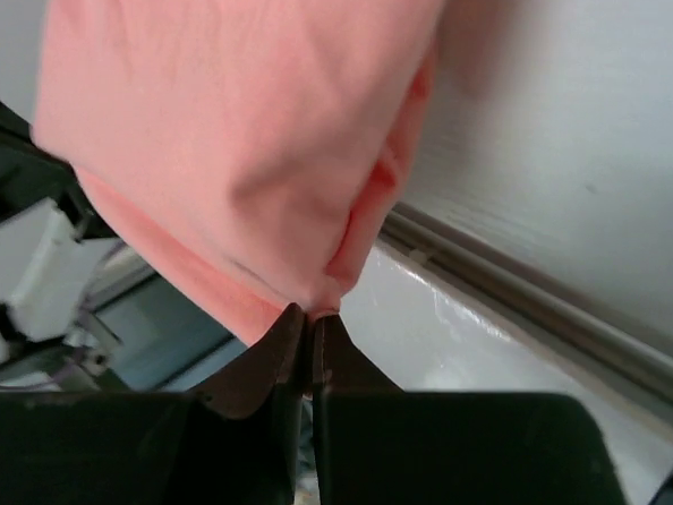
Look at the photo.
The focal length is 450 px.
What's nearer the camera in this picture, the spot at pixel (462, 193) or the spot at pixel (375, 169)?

spot at pixel (375, 169)

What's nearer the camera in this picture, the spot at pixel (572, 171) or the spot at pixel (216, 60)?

spot at pixel (572, 171)

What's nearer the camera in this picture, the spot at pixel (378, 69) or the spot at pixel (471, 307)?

spot at pixel (378, 69)

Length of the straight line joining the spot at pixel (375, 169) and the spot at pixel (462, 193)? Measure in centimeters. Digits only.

4.6

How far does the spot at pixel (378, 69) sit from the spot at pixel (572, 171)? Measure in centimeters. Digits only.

6.1

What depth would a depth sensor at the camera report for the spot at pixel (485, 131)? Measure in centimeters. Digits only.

14.4

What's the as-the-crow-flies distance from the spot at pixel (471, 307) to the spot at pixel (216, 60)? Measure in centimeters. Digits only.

14.5

